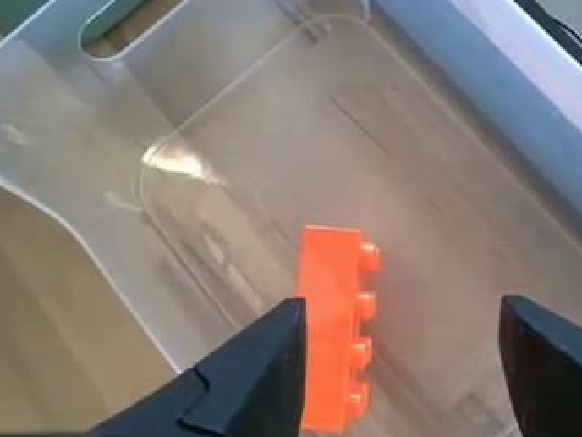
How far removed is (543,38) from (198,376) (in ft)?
0.406

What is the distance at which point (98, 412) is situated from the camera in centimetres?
22.7

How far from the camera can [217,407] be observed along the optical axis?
6.6cm

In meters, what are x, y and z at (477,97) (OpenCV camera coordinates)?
(0.073, -0.047, 0.207)

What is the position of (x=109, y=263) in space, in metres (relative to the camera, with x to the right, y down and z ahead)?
(-0.074, 0.019, 0.238)

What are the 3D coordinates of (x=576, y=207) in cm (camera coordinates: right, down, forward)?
(10.7, -0.4, 19.5)

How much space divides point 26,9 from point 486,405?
22.4 cm

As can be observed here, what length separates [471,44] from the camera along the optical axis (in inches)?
6.98

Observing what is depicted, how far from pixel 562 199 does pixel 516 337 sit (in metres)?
0.129

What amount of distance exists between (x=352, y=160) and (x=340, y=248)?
5.3 cm

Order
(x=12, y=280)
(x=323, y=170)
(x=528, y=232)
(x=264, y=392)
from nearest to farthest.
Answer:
(x=264, y=392), (x=528, y=232), (x=323, y=170), (x=12, y=280)

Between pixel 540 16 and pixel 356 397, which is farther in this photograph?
pixel 540 16

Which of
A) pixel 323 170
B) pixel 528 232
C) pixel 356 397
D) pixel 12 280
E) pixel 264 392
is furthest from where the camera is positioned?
pixel 12 280

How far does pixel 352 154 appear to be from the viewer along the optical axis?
22.0 cm

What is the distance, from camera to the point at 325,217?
21.9cm

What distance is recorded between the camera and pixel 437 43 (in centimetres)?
20.2

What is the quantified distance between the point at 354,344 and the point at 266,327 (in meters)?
0.090

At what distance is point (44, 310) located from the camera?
239 mm

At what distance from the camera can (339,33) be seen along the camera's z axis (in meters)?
0.230

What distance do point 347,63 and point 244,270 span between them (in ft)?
0.311

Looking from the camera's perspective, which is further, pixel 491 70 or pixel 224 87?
pixel 224 87

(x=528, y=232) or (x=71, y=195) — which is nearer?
(x=528, y=232)

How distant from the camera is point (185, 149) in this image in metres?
0.240
